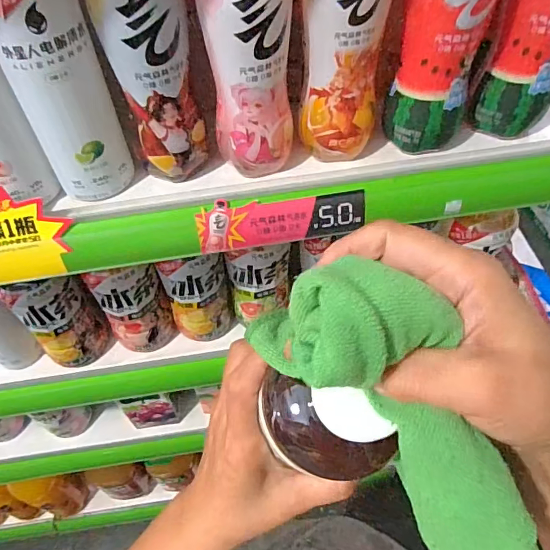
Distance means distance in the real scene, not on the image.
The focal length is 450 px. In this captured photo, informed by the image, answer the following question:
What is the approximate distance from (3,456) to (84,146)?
0.84m

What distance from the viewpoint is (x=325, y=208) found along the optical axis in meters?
0.40

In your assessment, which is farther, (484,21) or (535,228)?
(535,228)

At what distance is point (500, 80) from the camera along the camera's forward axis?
39.0 cm

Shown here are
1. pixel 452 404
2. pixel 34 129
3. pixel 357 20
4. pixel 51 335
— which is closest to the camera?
pixel 452 404

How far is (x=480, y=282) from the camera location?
175mm

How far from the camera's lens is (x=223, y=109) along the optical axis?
36.0 cm

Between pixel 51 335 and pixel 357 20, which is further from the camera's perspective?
pixel 51 335

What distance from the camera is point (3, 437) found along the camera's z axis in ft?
2.95

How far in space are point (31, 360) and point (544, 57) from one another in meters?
0.69

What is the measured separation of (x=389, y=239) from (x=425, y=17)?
0.758ft

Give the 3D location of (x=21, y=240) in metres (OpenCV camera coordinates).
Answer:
(-0.223, -0.030, 0.381)

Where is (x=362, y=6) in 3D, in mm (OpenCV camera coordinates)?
(58, -183, 308)

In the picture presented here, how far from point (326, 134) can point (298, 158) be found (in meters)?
0.04

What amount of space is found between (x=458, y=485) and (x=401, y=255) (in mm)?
88

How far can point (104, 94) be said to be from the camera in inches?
13.98

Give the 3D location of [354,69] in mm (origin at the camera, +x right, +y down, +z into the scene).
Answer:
(59, -157, 346)

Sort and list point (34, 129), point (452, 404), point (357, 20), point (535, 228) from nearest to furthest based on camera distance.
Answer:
point (452, 404), point (357, 20), point (34, 129), point (535, 228)

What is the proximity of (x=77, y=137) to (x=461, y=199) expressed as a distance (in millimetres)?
337

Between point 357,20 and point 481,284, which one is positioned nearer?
point 481,284

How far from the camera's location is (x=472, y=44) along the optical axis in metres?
0.34

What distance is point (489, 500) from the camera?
0.17 metres

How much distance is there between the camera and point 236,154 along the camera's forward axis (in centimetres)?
38.3
